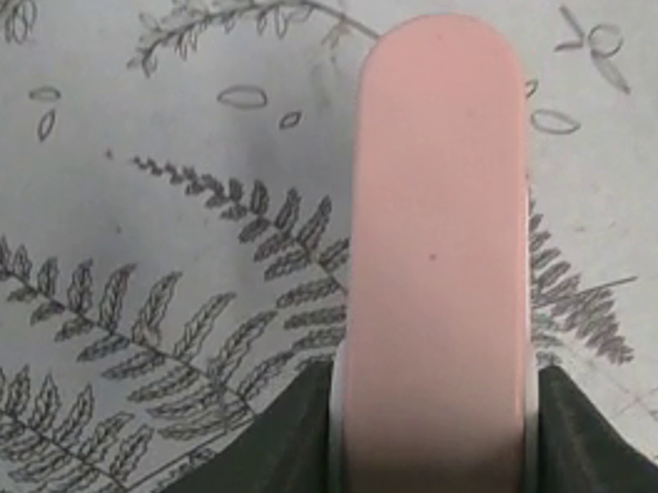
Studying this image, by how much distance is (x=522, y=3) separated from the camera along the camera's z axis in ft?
0.622

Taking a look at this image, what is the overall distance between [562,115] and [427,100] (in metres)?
0.074

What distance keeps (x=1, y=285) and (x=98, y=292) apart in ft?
0.051

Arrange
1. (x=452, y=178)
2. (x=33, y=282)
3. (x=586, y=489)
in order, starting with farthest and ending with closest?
(x=33, y=282) > (x=452, y=178) > (x=586, y=489)

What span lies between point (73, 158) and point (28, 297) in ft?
0.082

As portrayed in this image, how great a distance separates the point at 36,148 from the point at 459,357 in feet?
0.304

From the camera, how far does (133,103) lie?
0.582 feet

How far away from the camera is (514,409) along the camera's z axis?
0.116 m

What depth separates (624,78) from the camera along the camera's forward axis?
0.190 meters

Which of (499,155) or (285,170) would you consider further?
(285,170)

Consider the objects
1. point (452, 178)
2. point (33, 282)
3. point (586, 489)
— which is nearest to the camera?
point (586, 489)

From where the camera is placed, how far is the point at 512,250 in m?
0.118

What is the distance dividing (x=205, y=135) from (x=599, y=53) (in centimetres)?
7.9

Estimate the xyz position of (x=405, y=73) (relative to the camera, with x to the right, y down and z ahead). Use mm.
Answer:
(10, -22, 123)

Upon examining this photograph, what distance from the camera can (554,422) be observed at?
11.5 cm

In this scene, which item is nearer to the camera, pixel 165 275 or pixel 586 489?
pixel 586 489

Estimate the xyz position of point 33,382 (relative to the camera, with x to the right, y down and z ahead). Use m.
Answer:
(-0.049, 0.023, 0.170)

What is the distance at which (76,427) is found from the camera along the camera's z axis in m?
0.169

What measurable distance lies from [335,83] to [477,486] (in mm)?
90

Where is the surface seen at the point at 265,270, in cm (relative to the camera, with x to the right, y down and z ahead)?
(-1.1, 0.4, 17.7)

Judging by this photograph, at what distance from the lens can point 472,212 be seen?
0.389 ft

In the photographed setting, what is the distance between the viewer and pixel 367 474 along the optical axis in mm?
117

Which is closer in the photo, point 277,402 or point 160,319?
point 277,402
